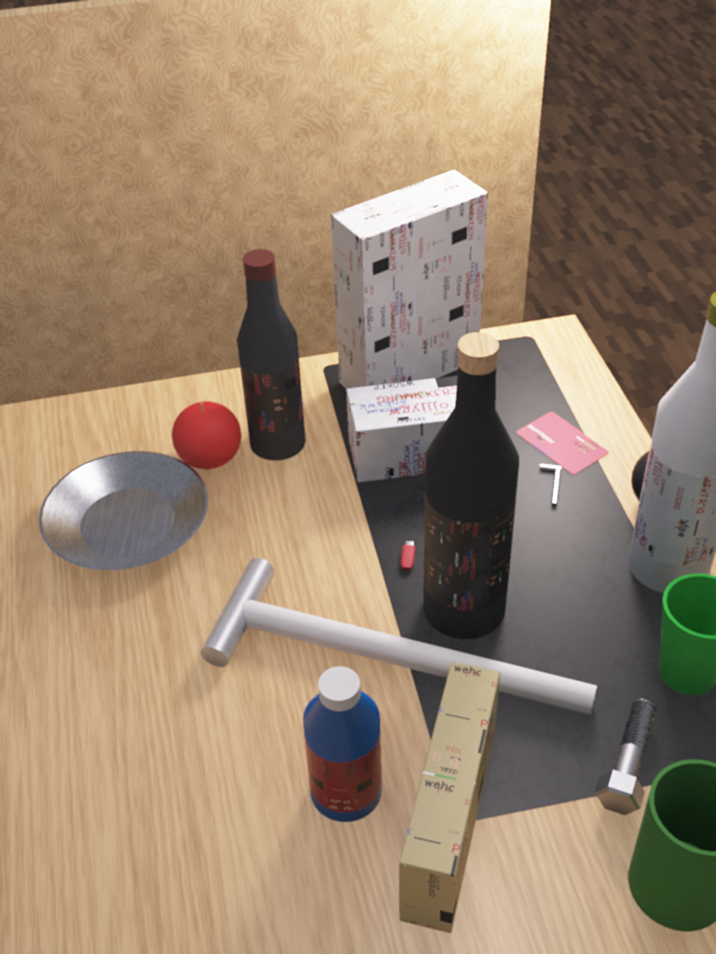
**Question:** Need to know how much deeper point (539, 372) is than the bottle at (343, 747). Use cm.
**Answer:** 47.1 cm

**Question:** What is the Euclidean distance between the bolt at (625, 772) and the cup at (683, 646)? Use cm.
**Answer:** 11.4 cm

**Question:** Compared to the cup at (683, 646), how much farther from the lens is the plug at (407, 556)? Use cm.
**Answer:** 16.3 cm

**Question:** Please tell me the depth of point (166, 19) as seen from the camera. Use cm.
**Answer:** 124.4 cm

